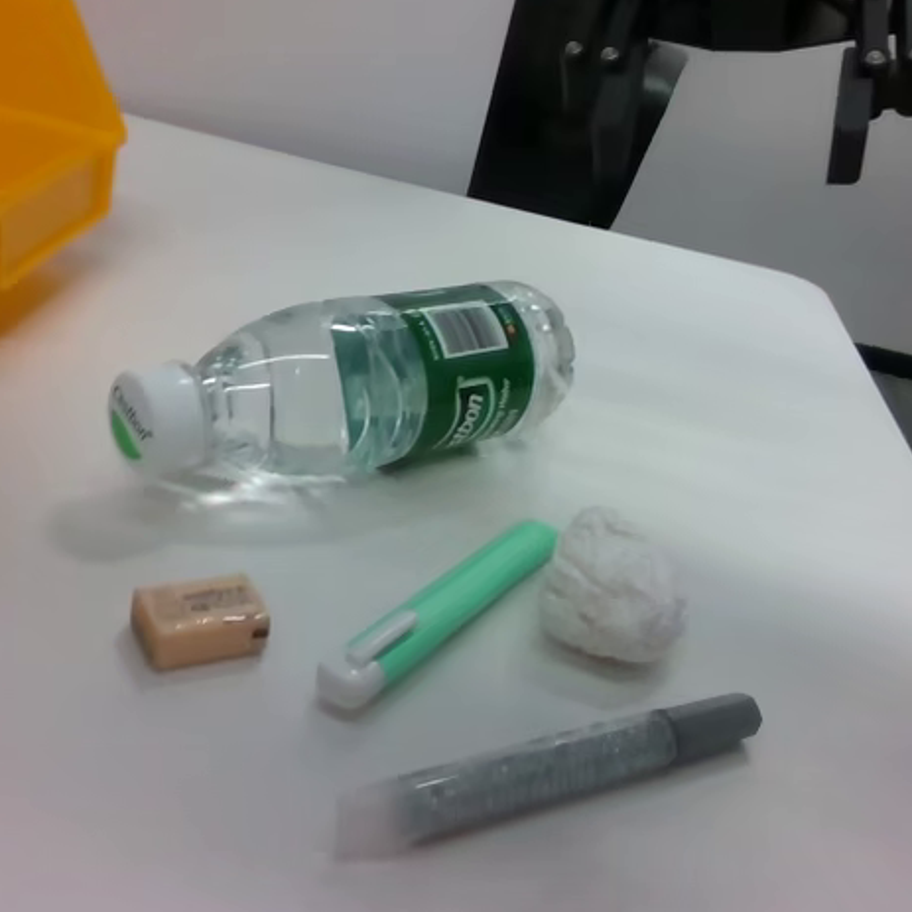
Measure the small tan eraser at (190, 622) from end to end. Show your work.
Physical span ≈ 3.5 cm
Opposite edges: (135, 631), (266, 612)
Apparent span = sqrt((266 - 135)^2 + (631 - 612)^2) = 132 px
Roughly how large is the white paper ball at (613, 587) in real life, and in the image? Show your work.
Physical span ≈ 4.1 cm
Opposite edges: (552, 563), (684, 615)
Apparent span = sqrt((684 - 552)^2 + (615 - 563)^2) = 142 px
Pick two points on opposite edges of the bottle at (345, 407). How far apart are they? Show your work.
Physical span ≈ 5.8 cm
Opposite edges: (329, 302), (356, 473)
Apparent span = sqrt((356 - 329)^2 + (473 - 302)^2) = 173 px
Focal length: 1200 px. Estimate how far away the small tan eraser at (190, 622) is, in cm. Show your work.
Distance from the camera = focal length * physical span / apparent span = 1200 * 3.5 / 132 = 31.8 cm
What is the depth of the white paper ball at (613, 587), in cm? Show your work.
Distance from the camera = focal length * physical span / apparent span = 1200 * 4.1 / 142 = 34.6 cm
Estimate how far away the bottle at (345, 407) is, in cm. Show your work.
Distance from the camera = focal length * physical span / apparent span = 1200 * 5.8 / 173 = 40.2 cm
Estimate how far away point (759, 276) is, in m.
0.74
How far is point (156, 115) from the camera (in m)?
0.79
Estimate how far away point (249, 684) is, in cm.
31.8
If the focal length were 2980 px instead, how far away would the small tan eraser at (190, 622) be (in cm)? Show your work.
Distance from the camera = focal length * physical span / apparent span = 2980 * 3.5 / 132 = 79.0 cm
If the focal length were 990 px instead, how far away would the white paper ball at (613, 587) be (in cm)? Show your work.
Distance from the camera = focal length * physical span / apparent span = 990 * 4.1 / 142 = 28.6 cm
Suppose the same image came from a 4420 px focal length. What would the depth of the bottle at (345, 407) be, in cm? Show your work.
Distance from the camera = focal length * physical span / apparent span = 4420 * 5.8 / 173 = 148.2 cm
